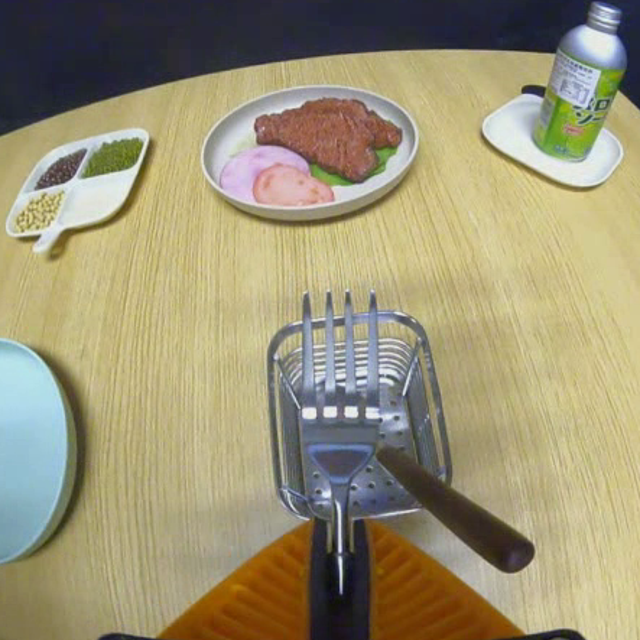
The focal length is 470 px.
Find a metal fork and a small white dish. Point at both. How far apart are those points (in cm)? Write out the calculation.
Metal fork: pixel (338, 413), depth ≈ 15.7 cm
Small white dish: pixel (230, 139), depth ≈ 43.2 cm
Difference across the image ≈ 27.8 cm
Depth difference = 43.2 - 15.7 = 27.5 cm
Straight-line distance = √(difference across the image² + depth difference²) = √(27.8² + 27.5²) = 39.1 cm
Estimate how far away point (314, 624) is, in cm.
8.2
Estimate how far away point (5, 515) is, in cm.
27.2
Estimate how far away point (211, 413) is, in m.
0.310
